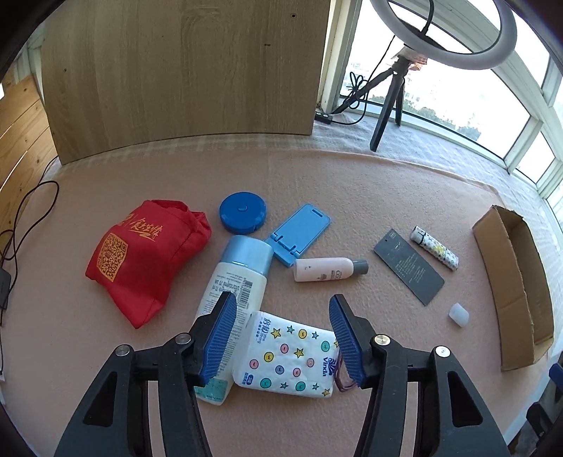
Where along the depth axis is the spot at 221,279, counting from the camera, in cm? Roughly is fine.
16cm from the camera.

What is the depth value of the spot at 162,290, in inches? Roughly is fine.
I'd say 6in.

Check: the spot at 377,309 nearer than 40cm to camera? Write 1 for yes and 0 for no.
1

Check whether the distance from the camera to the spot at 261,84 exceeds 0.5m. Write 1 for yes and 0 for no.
0

